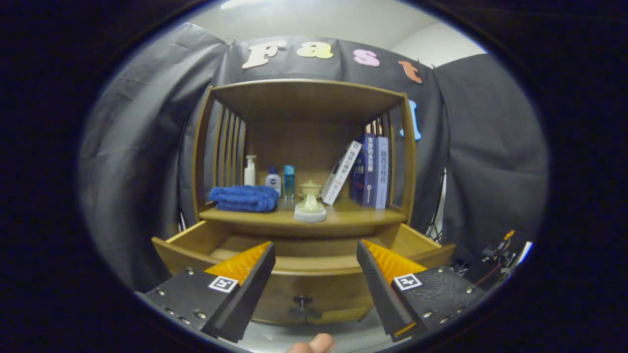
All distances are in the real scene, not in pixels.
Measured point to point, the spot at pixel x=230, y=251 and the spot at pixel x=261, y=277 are 34.6 cm apart.
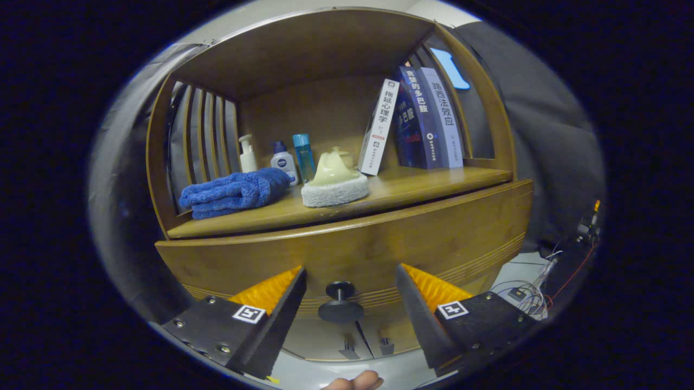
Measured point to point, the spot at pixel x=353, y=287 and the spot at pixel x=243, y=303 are 10.2 cm apart.
